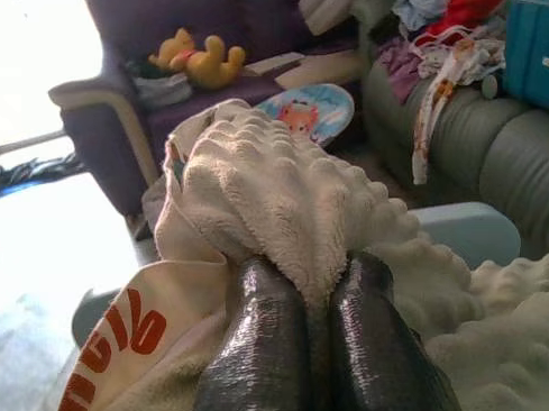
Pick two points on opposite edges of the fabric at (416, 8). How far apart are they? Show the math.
Physical span ≈ 14.1 cm
Endpoints: (392, 8), (445, 8)
Span in pixels = 445 - 392 = 53 px
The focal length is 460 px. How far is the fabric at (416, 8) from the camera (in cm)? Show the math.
Depth = focal length · physical span / span in pixels = 460 · 14.1 / 53 = 122.4 cm
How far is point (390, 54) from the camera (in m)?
1.208
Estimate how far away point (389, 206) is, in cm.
14.3
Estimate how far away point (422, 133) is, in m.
1.077
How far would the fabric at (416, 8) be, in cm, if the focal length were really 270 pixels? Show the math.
Depth = focal length · physical span / span in pixels = 270 · 14.1 / 53 = 71.8 cm
